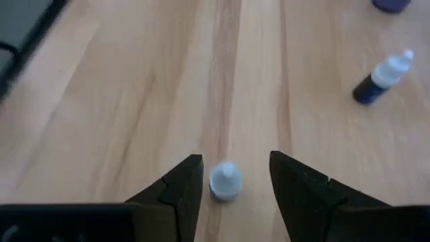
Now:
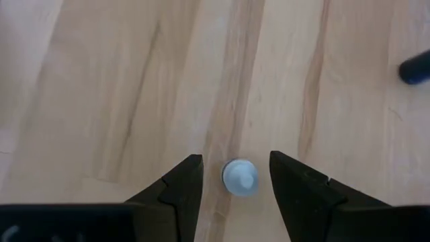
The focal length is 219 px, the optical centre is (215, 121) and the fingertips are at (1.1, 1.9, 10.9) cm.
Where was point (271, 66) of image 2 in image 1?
[246, 97]
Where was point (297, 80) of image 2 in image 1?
[270, 106]
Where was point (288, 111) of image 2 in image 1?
[265, 131]
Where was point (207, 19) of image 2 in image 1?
[192, 67]
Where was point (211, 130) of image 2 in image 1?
[199, 149]
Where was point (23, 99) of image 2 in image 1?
[33, 138]
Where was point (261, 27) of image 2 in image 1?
[235, 70]
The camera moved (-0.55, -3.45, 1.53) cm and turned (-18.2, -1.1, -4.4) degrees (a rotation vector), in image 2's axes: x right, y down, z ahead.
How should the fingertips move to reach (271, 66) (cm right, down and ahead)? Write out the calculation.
In image 1: (246, 97)
Lens distortion: small
Without the rotation = (246, 97) rotated by (18.2, 1.1, 4.4) degrees = (258, 24)
Parallax in y = 24 - 66 = -42 px
Pixels from centre = 24 - 121 = -97 px
Depth = (focal length · move down - pixels from centre · move ahead) / parallax = (219 · (-3.45) - (-97) · 1.53) / (-42) = (-755.55 - (-148.41)) / (-42) = -607.14 / (-42) = 14.5 cm
Right of the camera = (x - centre x) · depth / focal length = (271 - 215) · 14.5 / 219 = 3.7 cm
Down from the camera = (y - centre y) · depth / focal length = (66 - 121) · 14.5 / 219 = -3.6 cm
From the fingertips = (right, down, depth) - fingertips = (3.7, -3.6, 14.5) - (1.1, 1.9, 10.9) = (2.6, -5.5, 3.6) cm
Would the fingertips close on that exact spot? no
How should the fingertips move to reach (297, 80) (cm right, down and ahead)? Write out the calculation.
In image 1: (270, 106)
Lens distortion: small
Without the rotation = (270, 106) rotated by (18.2, 1.1, 4.4) degrees = (283, 37)
Parallax in y = 37 - 80 = -43 px
Pixels from centre = 37 - 121 = -84 px
Depth = (focal length · move down - pixels from centre · move ahead) / parallax = (219 · (-3.45) - (-84) · 1.53) / (-43) = (-755.55 - (-128.52)) / (-43) = -627.03 / (-43) = 14.6 cm
Right of the camera = (x - centre x) · depth / focal length = (297 - 215) · 14.6 / 219 = 5.5 cm
Down from the camera = (y - centre y) · depth / focal length = (80 - 121) · 14.6 / 219 = -2.7 cm
From the fingertips = (right, down, depth) - fingertips = (5.5, -2.7, 14.6) - (1.1, 1.9, 10.9) = (4.4, -4.6, 3.7) cm
Would the fingertips close on that exact spot? no
